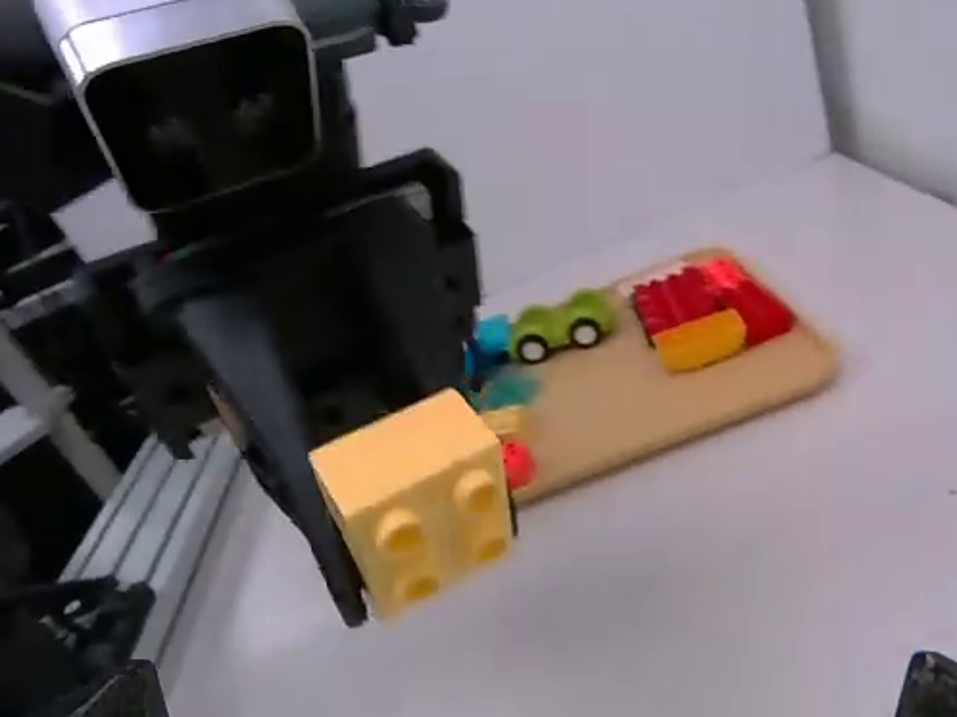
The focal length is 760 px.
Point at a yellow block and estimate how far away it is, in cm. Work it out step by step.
Position in the image: (414, 481)
Edges: (387, 416), (459, 577)
Apparent size = sqrt((459 - 387)**2 + (577 - 416)**2) = 176 px
True size ~ 3.4 cm
Depth = focal length * true size / apparent size = 760 * 3.4 / 176 = 14.7 cm
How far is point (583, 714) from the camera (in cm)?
36.2
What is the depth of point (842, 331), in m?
0.54
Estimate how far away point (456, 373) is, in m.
0.17
